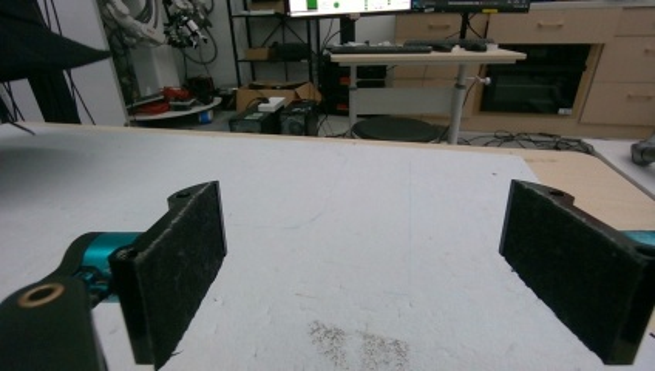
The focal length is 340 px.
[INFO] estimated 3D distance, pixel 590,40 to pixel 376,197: 2.632 m
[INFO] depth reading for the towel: can't see any towel
